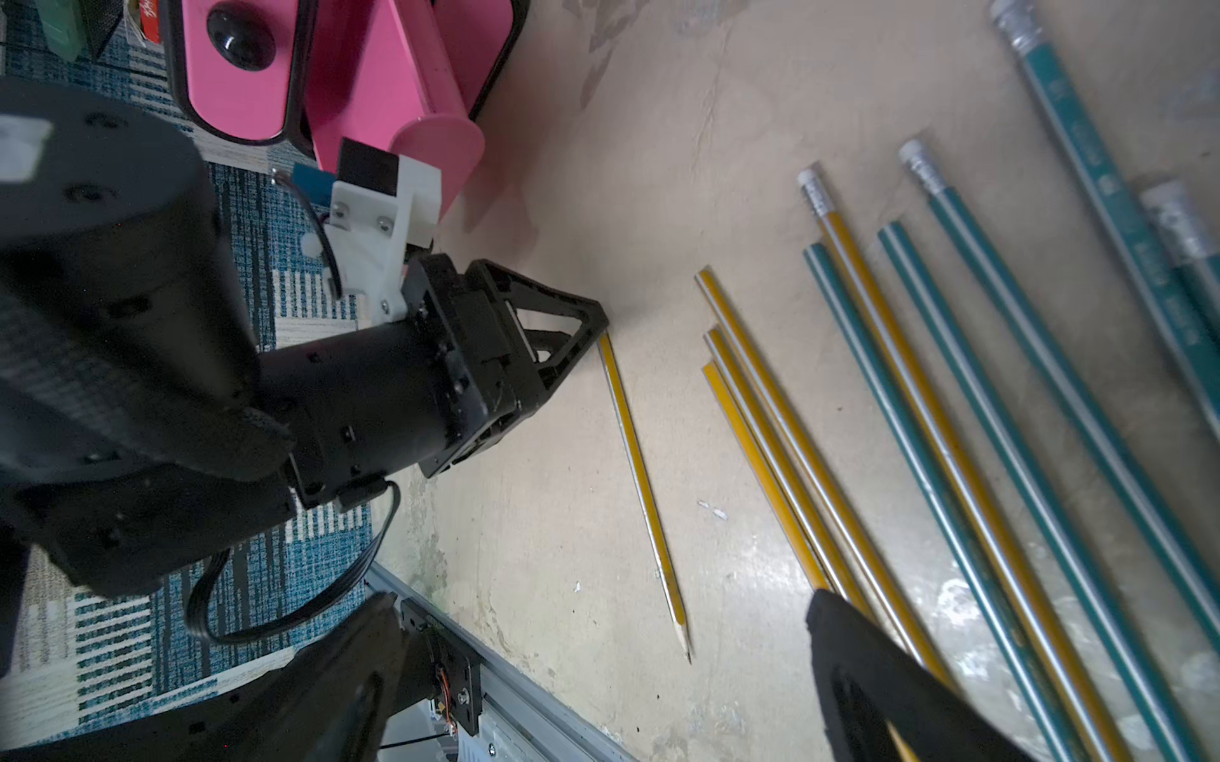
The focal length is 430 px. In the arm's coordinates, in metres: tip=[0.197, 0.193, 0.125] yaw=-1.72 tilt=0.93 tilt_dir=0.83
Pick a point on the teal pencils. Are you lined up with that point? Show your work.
Teal pencils: pixel (990, 395)
Going straight down, the gripper lands at: (811, 519)
Gap right in the picture ≈ 0.052 m
Gap up in the picture ≈ 0.046 m
Picture right, in the arm's axes = (cos(yaw), sin(yaw)) = (cos(-1.72), sin(-1.72)) = (-0.149, -0.989)
Picture up, in the arm's axes = (-sin(yaw), cos(yaw)) = (0.989, -0.149)
Move = gap right × picture right + gap up × picture up = 0.052 × (-0.149, -0.989) + 0.046 × (0.989, -0.149) = (0.038, -0.058) m
Goal = tip + move = (0.197, 0.193) + (0.038, -0.058) = (0.235, 0.135) m
Distance to move = √(0.038² + (-0.058)²) = 0.069 m
Lined up (within 0.02 m)? 0.069 ≥ 0.02, so no
